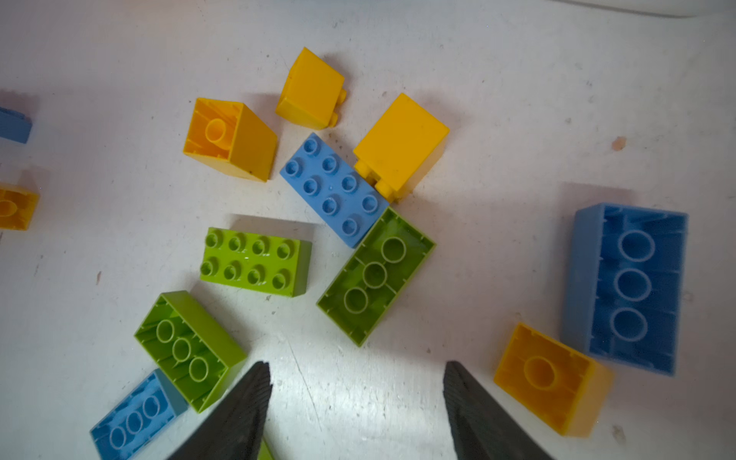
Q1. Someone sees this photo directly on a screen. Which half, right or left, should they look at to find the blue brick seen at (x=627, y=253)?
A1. Right

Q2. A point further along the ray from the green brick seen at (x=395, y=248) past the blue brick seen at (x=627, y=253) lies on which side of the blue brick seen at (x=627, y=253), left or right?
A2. Right

